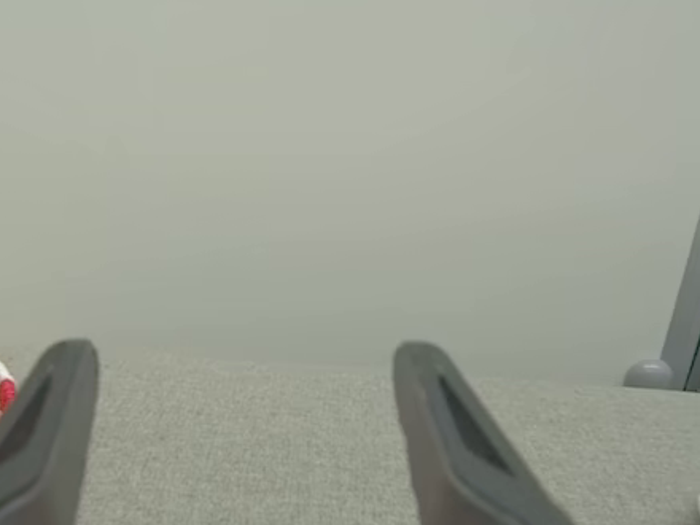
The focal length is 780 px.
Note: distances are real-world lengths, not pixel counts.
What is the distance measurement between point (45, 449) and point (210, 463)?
264 millimetres

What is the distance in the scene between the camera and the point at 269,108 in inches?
26.13

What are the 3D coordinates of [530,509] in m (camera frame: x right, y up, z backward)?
(0.018, -0.025, -0.079)

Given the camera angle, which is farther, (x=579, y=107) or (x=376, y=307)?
(x=376, y=307)

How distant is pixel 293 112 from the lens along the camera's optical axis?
0.664 m

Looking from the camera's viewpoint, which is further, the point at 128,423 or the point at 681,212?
the point at 681,212

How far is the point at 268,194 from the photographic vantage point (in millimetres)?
691

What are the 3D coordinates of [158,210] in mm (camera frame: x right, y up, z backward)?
(-174, 46, -701)

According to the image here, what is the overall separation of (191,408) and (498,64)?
1.310ft

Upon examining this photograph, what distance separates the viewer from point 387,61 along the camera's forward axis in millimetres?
648

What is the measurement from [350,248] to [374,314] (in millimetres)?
68

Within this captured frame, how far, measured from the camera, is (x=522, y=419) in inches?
15.61

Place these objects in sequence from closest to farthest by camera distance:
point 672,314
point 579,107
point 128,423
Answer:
point 128,423
point 579,107
point 672,314

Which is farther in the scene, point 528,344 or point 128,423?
point 528,344

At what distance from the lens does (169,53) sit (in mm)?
650

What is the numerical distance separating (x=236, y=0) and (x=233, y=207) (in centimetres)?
17.3

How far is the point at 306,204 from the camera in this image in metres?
0.693

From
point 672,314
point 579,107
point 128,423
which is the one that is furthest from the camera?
point 672,314

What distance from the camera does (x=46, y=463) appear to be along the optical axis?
7.8 centimetres

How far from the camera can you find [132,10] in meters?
0.638

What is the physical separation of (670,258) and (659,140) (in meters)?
0.105

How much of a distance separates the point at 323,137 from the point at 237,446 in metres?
0.375

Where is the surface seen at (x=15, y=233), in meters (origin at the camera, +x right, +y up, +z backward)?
(-0.316, 0.028, -0.714)
